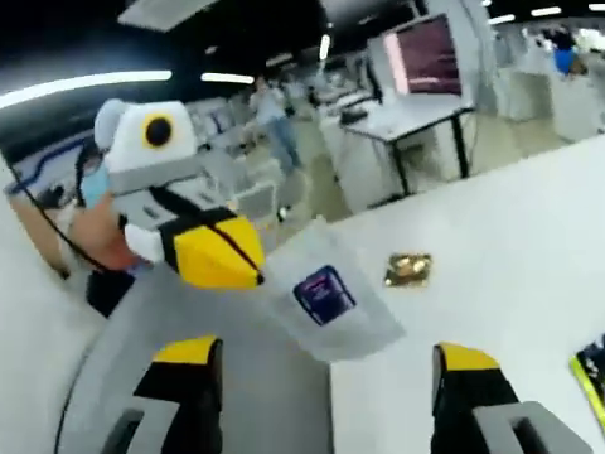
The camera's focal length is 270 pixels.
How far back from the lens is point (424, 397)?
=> about 18.9 cm
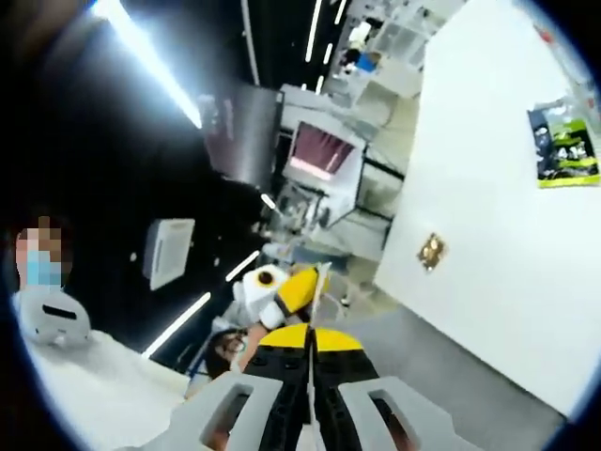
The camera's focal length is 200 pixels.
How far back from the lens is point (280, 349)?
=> about 7.6 cm
